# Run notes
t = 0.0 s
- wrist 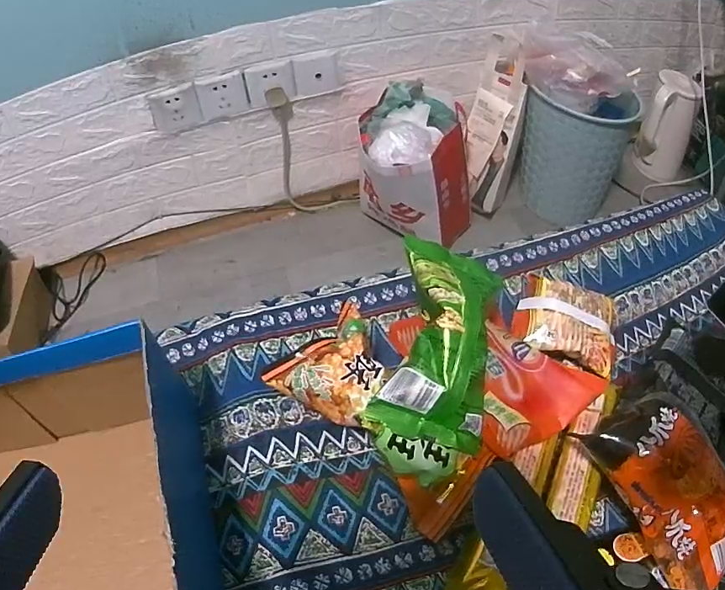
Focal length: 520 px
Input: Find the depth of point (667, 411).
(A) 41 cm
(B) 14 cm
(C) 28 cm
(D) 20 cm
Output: C
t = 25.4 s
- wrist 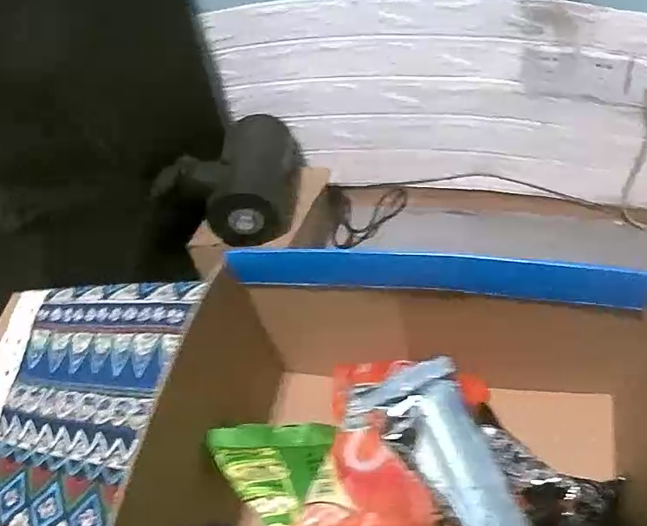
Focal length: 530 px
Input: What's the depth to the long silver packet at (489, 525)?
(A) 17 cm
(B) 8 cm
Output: A
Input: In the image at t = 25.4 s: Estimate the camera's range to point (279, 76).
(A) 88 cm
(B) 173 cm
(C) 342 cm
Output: A
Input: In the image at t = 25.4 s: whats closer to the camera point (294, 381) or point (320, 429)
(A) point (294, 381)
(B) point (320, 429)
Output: B
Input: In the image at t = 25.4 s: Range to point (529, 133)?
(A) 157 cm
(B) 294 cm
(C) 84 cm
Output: C
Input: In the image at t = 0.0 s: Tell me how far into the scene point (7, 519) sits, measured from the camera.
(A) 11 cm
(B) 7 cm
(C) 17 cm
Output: B
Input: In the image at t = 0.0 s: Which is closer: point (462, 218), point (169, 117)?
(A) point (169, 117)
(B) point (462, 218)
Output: A
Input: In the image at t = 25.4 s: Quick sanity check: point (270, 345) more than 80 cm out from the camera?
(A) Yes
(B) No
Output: B
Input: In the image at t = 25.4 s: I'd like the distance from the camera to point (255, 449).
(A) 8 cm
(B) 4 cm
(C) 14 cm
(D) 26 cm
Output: D
